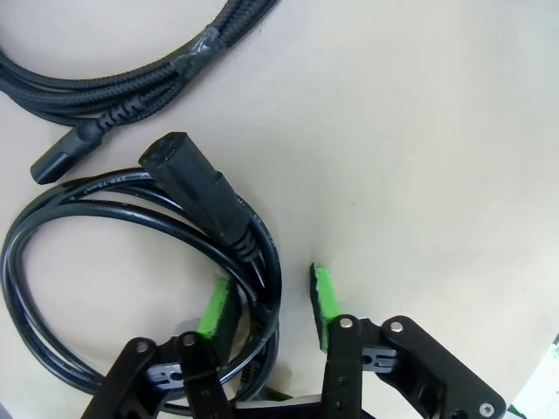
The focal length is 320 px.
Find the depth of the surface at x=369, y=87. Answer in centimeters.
approx. 12.5 cm
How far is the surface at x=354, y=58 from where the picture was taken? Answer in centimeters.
approx. 12.0 cm
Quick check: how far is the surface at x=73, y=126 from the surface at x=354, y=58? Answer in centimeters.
approx. 12.2 cm
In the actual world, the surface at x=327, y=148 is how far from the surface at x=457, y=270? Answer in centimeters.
approx. 11.4 cm
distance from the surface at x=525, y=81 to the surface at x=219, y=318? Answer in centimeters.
approx. 20.2 cm
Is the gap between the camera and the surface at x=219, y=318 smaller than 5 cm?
no
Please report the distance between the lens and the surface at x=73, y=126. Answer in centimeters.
approx. 11.1 cm
